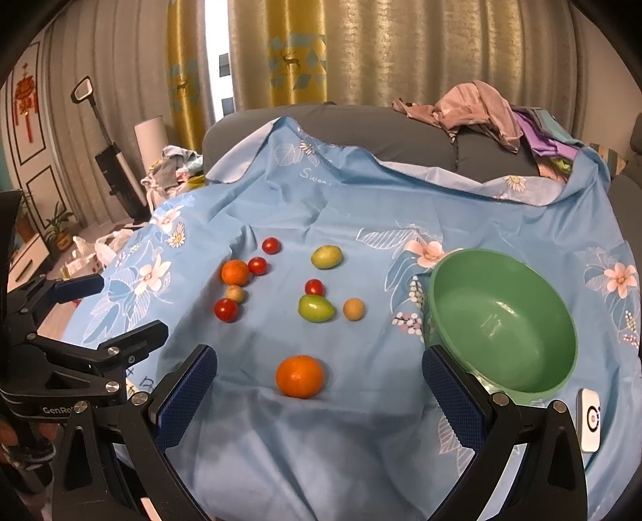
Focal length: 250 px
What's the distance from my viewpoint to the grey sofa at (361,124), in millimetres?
560
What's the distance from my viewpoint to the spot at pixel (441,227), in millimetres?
434
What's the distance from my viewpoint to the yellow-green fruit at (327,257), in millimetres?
355
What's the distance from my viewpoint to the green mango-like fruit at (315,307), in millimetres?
288
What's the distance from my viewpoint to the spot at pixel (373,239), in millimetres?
385
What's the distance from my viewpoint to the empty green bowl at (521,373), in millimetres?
211
